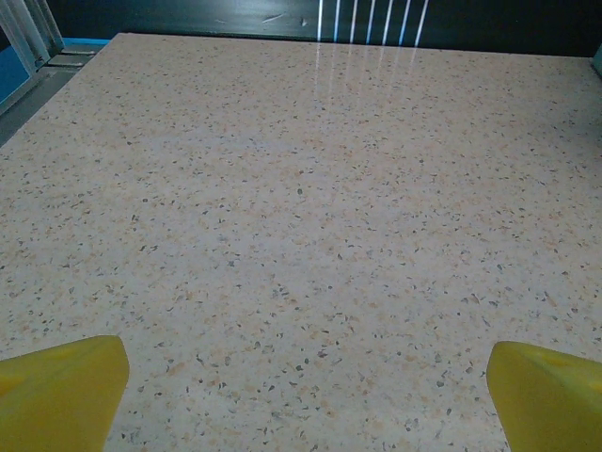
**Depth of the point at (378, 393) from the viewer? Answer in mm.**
The point at (378, 393) sits about 157 mm away.

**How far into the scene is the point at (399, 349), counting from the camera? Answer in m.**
Roughly 0.170 m from the viewpoint.

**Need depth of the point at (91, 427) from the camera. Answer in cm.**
8.2 cm or so.

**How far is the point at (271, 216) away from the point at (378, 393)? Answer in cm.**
Roughly 11.6 cm.

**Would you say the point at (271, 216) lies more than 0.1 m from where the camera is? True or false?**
true

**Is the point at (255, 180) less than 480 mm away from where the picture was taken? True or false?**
true

